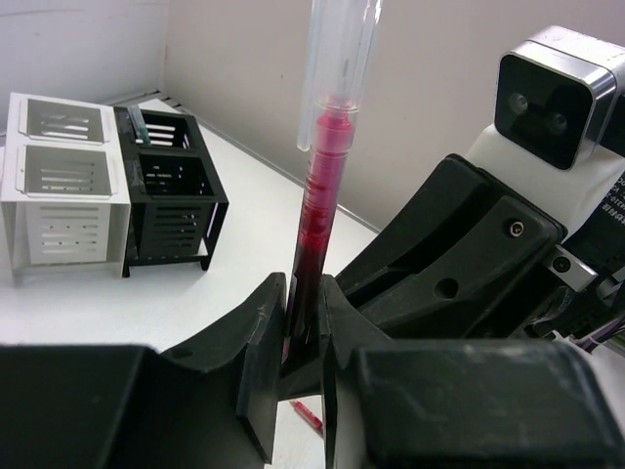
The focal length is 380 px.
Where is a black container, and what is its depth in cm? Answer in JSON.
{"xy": [179, 200], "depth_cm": 42.4}
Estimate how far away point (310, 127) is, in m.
0.09
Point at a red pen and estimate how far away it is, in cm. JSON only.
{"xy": [313, 420], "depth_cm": 43.7}
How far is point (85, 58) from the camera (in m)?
0.67
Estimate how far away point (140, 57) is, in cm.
78.3
